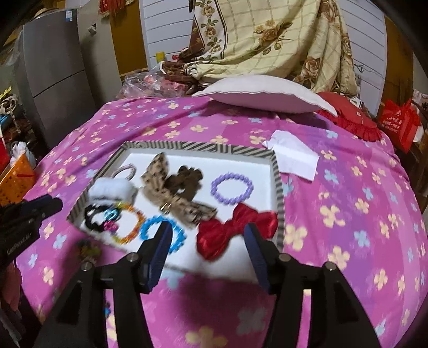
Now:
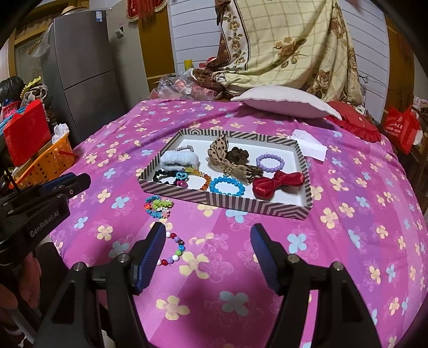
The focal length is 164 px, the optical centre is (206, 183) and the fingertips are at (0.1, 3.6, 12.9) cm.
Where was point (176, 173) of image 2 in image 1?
[105, 211]
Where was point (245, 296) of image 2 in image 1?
out of view
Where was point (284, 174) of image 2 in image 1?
[246, 214]
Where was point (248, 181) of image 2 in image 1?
[192, 223]
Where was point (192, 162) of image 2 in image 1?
[121, 196]
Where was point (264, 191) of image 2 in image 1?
[207, 250]
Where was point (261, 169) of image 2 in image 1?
[213, 204]
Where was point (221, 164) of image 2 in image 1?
[158, 197]
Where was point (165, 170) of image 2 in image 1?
[96, 205]
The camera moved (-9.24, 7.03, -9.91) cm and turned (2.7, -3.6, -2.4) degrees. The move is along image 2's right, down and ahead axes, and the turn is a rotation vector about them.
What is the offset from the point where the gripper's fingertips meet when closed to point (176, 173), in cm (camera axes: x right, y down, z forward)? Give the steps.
In image 1: (105, 211)
Lens distortion: too large to triangulate
Depth by eye ≈ 33.4 cm
Right of the camera = (x − centre x) × depth ÷ focal length = (176 − 206) × 33.4 ÷ 164 = -6.1 cm
Down from the camera = (y − centre y) × depth ÷ focal length = (173 − 183) × 33.4 ÷ 164 = -2.0 cm
Offset = (right, down, depth) − fingertips = (-6.1, -2.0, 33.4) − (0.1, 3.6, 12.9) = (-6.2, -5.6, 20.5) cm
Between the fingers? no
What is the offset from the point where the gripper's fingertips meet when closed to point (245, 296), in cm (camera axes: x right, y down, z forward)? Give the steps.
In image 1: out of view, so can't triangulate
Depth by eye ≈ 17.4 cm
Right of the camera ≈ 5.2 cm
Down from the camera ≈ 14.9 cm
Offset = (right, down, depth) − fingertips = (5.2, 14.9, 17.4) − (0.1, 3.6, 12.9) = (5.1, 11.3, 4.5) cm
Between the fingers? no
